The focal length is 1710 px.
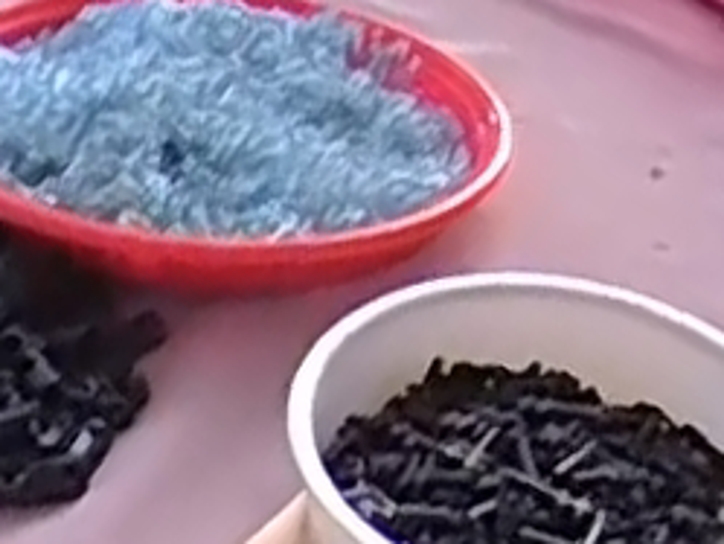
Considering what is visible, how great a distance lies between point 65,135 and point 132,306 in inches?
3.28

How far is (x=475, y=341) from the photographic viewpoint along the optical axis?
0.608 m

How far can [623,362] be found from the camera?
1.984 ft

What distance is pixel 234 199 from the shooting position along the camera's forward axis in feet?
2.172

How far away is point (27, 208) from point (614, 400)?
0.227 meters

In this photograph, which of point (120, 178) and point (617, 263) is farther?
point (617, 263)

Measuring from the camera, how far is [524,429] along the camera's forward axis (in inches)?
22.51

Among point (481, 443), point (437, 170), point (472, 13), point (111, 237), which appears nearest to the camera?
point (481, 443)

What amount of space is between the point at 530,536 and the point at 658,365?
0.326 feet

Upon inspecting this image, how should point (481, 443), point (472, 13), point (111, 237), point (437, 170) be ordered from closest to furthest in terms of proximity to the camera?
point (481, 443) < point (111, 237) < point (437, 170) < point (472, 13)

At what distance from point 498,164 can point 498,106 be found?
3.6cm

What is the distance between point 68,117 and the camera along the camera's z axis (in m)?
0.678

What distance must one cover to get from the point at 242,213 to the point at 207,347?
0.191ft

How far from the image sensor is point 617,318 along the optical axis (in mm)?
599

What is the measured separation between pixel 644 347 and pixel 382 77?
0.790ft

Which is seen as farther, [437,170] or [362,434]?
[437,170]

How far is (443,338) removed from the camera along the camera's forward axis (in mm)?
609

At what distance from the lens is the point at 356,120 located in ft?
2.439

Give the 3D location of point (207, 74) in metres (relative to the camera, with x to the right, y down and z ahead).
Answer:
(-0.066, -0.085, 0.735)

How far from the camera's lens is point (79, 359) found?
605 mm

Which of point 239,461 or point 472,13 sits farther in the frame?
point 472,13

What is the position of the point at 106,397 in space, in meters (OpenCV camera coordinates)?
(-0.088, 0.043, 0.595)

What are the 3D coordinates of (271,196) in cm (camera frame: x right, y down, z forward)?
(-3.5, -2.9, 66.3)
